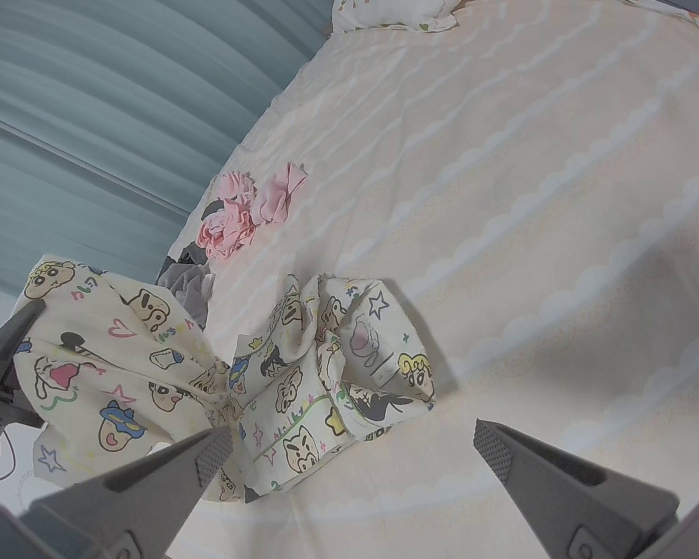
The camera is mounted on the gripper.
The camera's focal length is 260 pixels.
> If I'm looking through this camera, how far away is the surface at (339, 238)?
30.5 cm
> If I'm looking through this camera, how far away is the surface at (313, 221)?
35.9 cm
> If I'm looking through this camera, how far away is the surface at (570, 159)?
16.0 cm
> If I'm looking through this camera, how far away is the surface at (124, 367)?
15.4 cm
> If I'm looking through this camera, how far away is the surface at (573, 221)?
14.8 cm
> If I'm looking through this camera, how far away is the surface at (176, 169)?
129.7 cm
